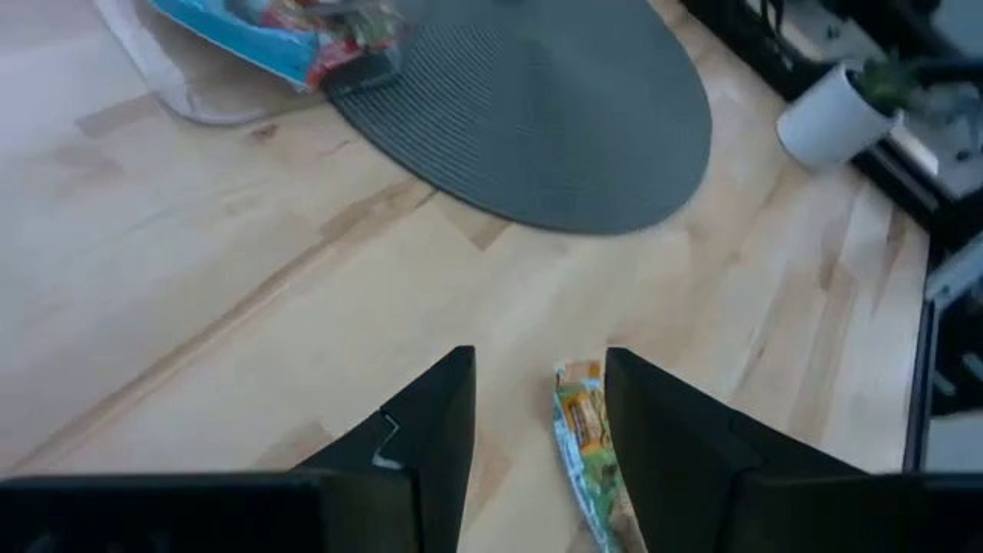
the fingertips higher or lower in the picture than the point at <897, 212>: Lower.
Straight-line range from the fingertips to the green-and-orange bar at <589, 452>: 6 in.
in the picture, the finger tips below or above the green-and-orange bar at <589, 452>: Above.
